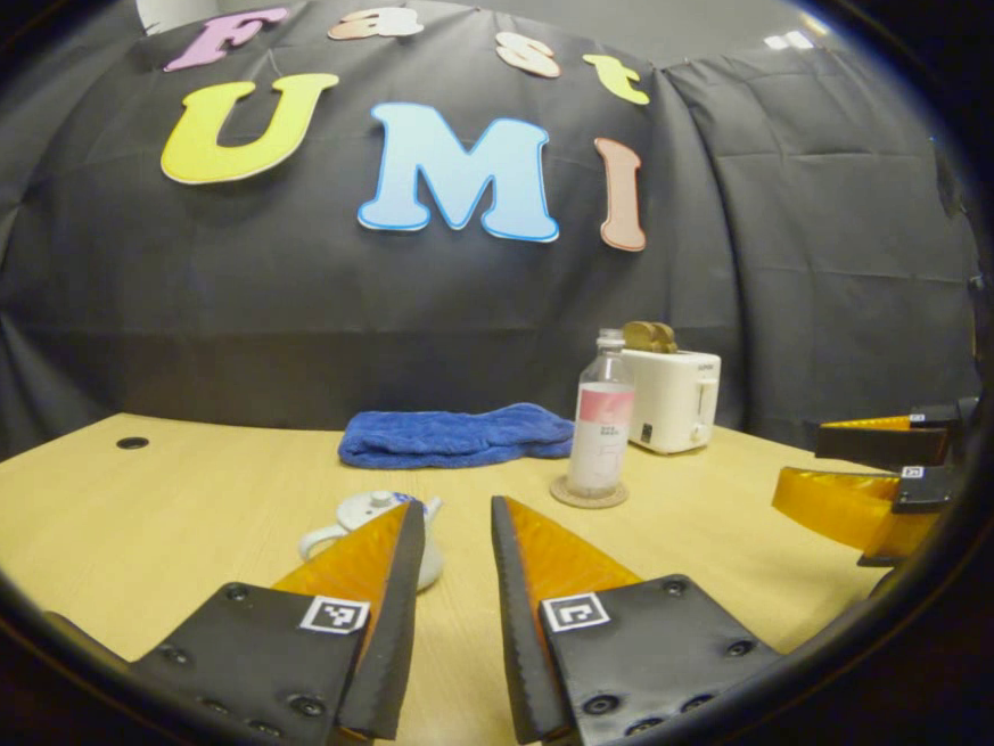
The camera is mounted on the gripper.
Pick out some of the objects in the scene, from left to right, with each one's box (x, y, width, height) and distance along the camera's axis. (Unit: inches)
1. yellow letter U: [161, 73, 177, 112]; 18.6 in
2. white teapot: [298, 491, 145, 100]; 8.6 in
3. blue towel: [338, 403, 236, 66]; 18.8 in
4. blue letter M: [358, 103, 201, 140]; 23.4 in
5. clear plastic bottle: [566, 329, 68, 170]; 13.8 in
6. white toaster: [622, 350, 99, 103]; 18.2 in

